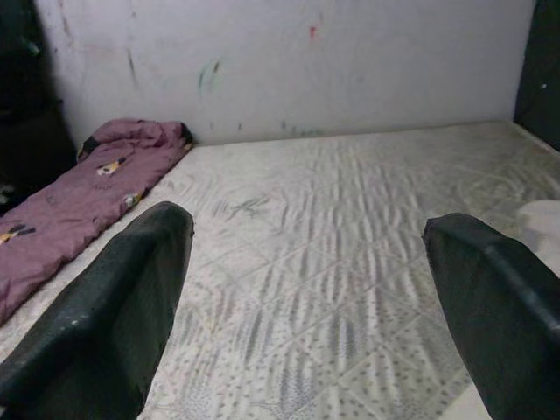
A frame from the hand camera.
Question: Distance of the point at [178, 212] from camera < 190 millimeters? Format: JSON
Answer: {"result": true}

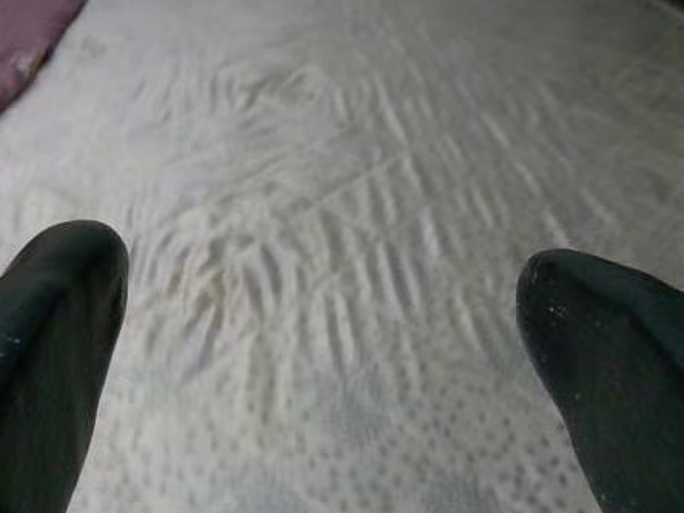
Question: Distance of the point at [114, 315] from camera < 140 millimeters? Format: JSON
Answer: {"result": true}

